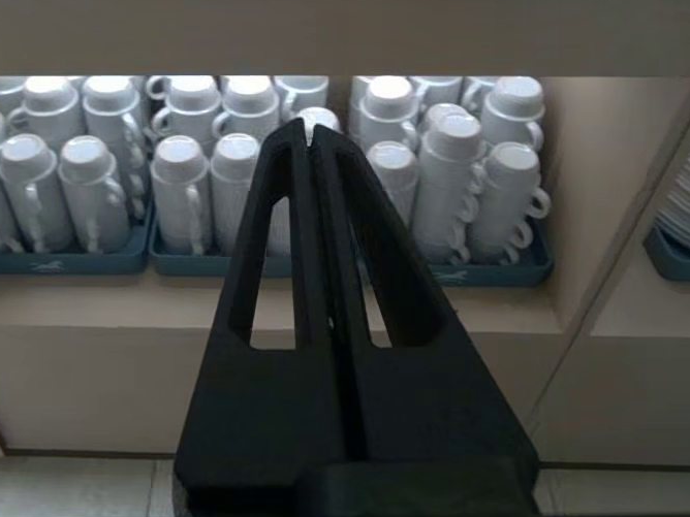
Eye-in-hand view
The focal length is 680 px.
The width across the cup at pixel (31, 185) works out to 66 mm.
In the real world, the longest dimension of the cup at pixel (31, 185) is about 164 mm.
The distance from the camera to the cup at pixel (31, 185) is 855 mm.
